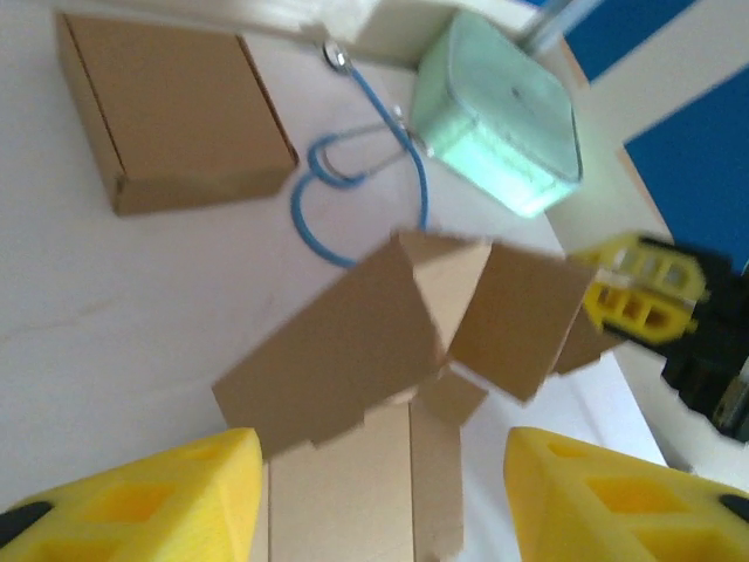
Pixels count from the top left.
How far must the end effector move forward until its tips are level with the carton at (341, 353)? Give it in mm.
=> 76 mm
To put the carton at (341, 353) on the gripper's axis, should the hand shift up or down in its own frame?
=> down
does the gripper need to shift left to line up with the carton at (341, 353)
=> yes
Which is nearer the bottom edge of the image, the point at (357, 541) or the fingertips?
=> the point at (357, 541)
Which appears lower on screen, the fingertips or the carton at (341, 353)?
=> the fingertips
